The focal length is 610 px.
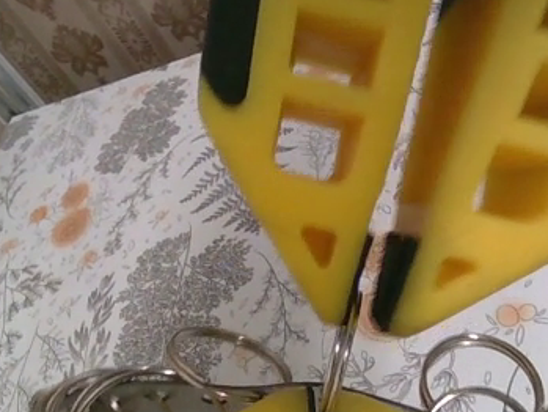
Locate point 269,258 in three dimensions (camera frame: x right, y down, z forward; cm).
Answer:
(-0.3, 3.5, 40.9)

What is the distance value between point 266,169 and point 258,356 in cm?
29.6

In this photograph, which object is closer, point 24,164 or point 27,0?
point 24,164

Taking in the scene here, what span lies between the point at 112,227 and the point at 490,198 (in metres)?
0.452

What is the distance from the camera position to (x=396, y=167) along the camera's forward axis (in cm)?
40.6

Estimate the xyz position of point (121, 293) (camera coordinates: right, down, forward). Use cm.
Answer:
(-11.0, 6.3, 45.0)

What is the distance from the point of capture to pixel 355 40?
0.248ft

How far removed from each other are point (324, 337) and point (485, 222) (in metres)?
0.281

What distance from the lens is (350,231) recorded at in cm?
8.1

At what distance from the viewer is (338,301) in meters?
0.085

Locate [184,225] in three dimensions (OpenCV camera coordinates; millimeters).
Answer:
(-67, 15, 469)

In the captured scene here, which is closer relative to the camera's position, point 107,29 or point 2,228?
point 2,228

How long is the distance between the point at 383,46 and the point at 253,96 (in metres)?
0.017

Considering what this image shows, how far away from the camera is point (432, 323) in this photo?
85 millimetres

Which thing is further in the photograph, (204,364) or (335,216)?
(204,364)

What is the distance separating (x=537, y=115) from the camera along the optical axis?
0.270 feet

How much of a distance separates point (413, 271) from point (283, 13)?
37 mm

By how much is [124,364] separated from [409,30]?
1.214ft

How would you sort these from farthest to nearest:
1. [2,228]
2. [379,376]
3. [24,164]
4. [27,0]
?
[27,0] > [24,164] > [2,228] > [379,376]

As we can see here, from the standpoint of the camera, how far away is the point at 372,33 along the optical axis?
0.239 ft

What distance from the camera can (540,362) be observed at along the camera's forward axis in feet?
0.939

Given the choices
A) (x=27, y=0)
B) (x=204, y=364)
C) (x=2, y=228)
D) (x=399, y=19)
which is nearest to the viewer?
(x=399, y=19)

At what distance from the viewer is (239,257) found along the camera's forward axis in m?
0.422
